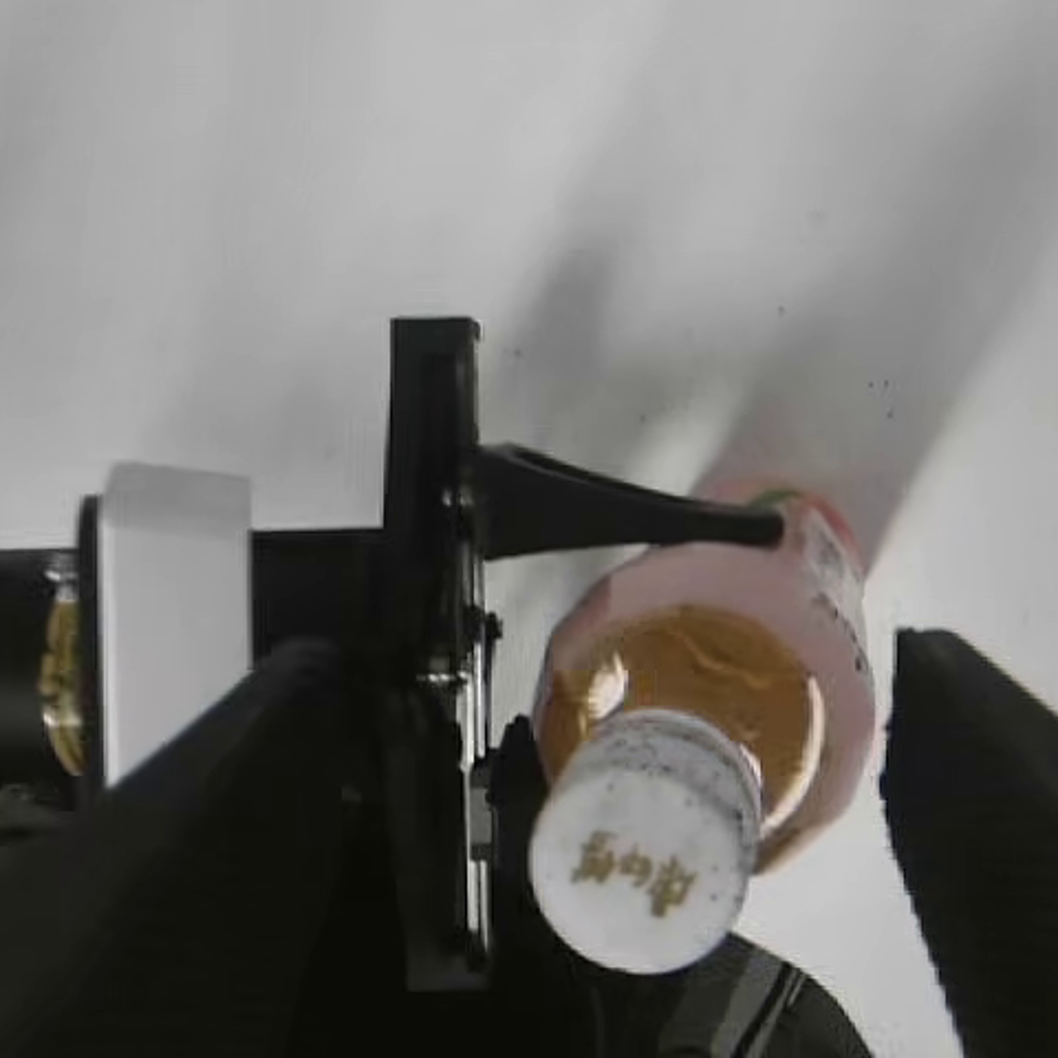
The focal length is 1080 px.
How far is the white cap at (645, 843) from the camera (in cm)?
13.5
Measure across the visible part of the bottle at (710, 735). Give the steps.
Physical size ~ 5.3 cm
Edge pixels: (575, 609), (814, 832)
Size in the image = sqrt((814 - 575)**2 + (832 - 609)**2) = 327 px
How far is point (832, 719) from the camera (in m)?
0.173
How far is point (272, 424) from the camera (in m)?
0.391
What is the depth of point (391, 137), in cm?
37.2
